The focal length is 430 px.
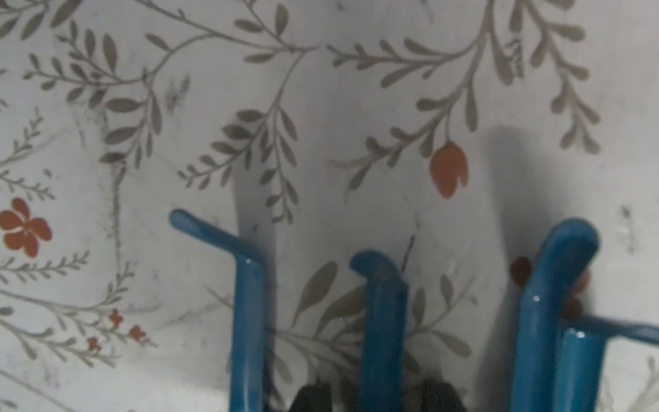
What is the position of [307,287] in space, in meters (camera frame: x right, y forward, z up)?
(-0.004, 0.102, -0.017)

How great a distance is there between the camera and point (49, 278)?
0.392 feet

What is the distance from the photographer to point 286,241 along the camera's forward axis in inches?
3.96

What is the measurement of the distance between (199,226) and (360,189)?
4.0 cm

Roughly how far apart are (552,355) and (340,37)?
0.077 metres

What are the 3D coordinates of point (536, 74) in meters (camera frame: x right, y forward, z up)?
(0.041, 0.079, 0.024)

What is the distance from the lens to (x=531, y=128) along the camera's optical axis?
0.082 m

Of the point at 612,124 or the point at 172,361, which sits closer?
the point at 612,124

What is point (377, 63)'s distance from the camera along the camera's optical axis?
0.283 ft

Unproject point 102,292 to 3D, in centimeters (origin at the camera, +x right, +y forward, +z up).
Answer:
(-5.6, 11.6, -2.0)

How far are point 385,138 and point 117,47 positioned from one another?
0.065m

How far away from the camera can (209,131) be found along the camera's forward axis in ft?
0.326

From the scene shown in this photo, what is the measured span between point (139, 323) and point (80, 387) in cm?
2.7

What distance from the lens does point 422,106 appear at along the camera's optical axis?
0.086 m

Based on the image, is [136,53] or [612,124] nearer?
[612,124]

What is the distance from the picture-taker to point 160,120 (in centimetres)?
10.2

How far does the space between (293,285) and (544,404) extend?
6.0cm

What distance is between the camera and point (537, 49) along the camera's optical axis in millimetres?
78

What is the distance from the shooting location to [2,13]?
0.106m

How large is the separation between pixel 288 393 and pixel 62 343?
0.205 feet
